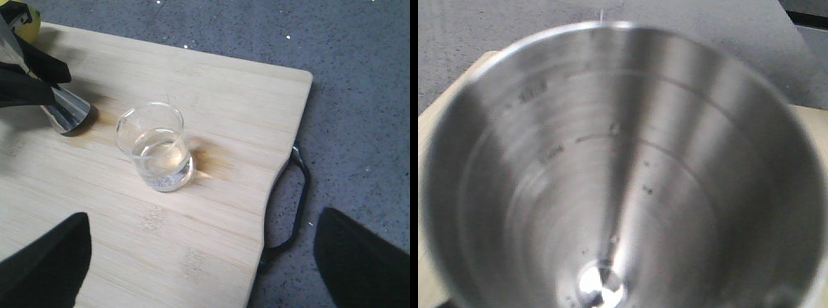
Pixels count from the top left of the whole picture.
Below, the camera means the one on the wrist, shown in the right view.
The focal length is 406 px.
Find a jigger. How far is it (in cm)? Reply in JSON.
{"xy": [619, 190], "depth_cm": 11.4}
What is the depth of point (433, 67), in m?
0.32
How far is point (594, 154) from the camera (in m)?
0.11
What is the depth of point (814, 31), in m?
0.73
